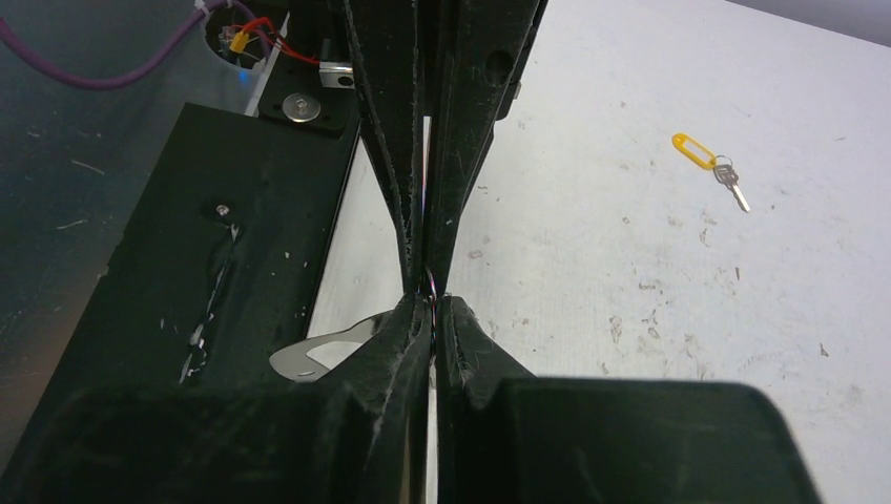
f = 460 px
Operator: how far left or right do the fingers have to go to be in line with the yellow tag seen at (688, 146)
Use centimeters. Roughly is fine. Leave out the unit. Positive means right.
Robot: 25
Operator: To grab the silver key seen at (725, 173), do I steer left or right?
Robot: right
Operator: How much more must the gripper move forward for its fingers to be level with the yellow tag seen at (688, 146)? Use centimeters. Roughly is fine. Leave out the unit.
Robot: 29
